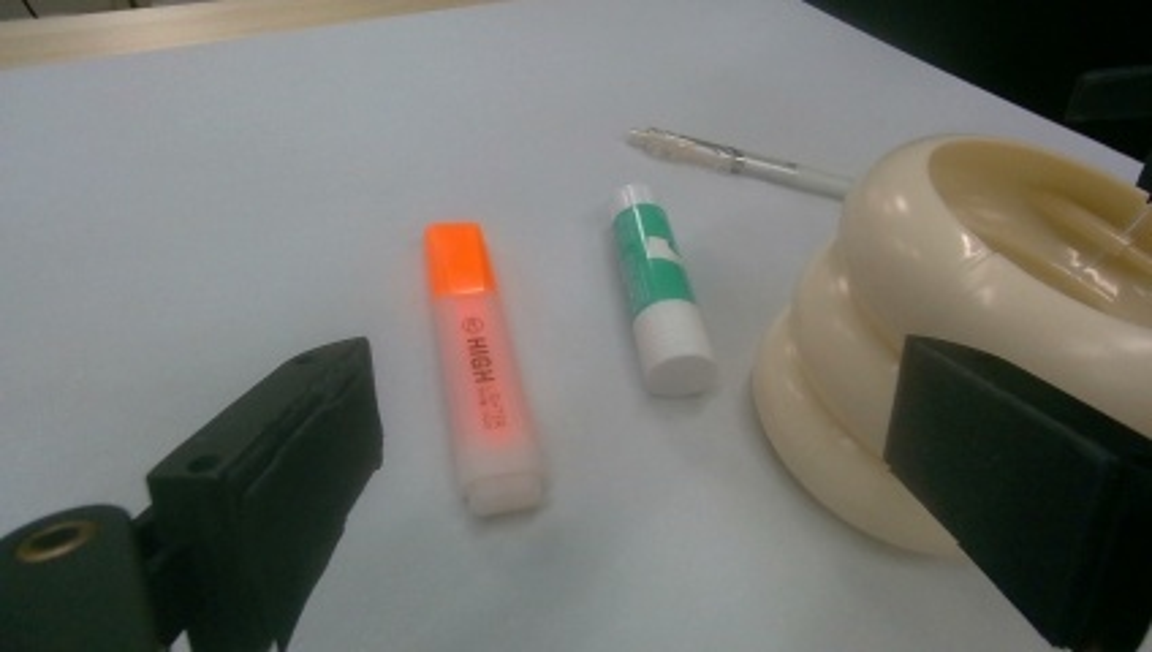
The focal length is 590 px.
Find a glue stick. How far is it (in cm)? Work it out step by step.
Location: (677, 362)
Endpoints: (627, 297), (688, 283)
Span in pixels = √((688 − 627)² + (297 − 283)²) = 63 px
True span ≈ 2.3 cm
Depth = focal length × true span ÷ span in pixels = 590 × 2.3 ÷ 63 = 21.5 cm
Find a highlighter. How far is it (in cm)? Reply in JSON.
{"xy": [498, 455], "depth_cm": 17.4}
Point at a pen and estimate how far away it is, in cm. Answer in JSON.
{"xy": [669, 145], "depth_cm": 32.0}
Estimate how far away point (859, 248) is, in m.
0.15
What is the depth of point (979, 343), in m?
0.13
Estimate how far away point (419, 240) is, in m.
0.25
